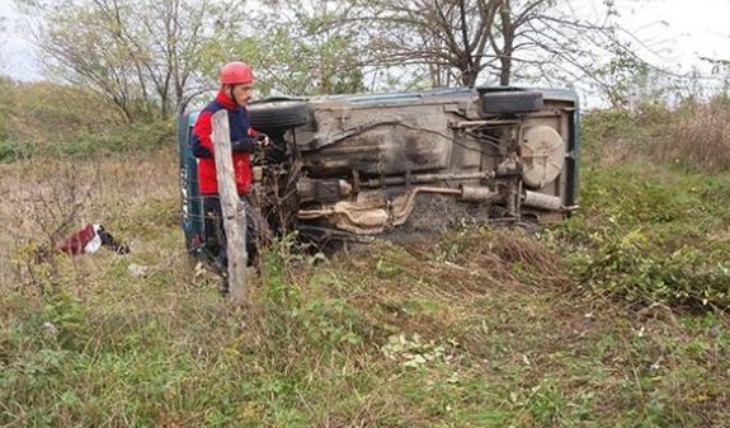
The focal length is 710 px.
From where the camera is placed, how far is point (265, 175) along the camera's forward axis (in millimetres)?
5873

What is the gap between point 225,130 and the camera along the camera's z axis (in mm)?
4556

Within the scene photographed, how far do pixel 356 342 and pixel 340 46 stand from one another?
757 centimetres

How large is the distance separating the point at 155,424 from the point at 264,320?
90 centimetres

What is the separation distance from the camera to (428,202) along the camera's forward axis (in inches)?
253

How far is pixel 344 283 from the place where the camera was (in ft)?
16.2

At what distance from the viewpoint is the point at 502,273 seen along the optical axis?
18.2 feet

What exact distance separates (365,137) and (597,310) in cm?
244

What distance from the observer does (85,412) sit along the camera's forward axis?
3.34 metres

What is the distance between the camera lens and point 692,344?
147 inches

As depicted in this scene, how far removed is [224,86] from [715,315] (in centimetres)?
365

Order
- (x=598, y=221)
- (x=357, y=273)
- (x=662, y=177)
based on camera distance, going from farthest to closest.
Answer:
1. (x=662, y=177)
2. (x=598, y=221)
3. (x=357, y=273)

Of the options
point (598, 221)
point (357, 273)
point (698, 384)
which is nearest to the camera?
point (698, 384)

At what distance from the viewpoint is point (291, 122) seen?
568 cm

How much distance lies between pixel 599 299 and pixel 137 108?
17.9 metres

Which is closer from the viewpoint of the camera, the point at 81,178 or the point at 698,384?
the point at 698,384

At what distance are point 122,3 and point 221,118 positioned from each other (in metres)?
15.9

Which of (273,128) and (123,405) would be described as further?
(273,128)

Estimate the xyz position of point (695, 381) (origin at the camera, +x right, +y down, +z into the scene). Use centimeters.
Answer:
(156, 79, 333)

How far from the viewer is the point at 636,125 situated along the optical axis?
13.2m

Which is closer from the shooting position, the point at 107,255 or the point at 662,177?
the point at 107,255

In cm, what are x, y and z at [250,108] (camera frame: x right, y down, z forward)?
(-93, -86, 574)

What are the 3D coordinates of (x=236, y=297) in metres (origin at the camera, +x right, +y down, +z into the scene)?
(-0.79, 0.52, 4.36)
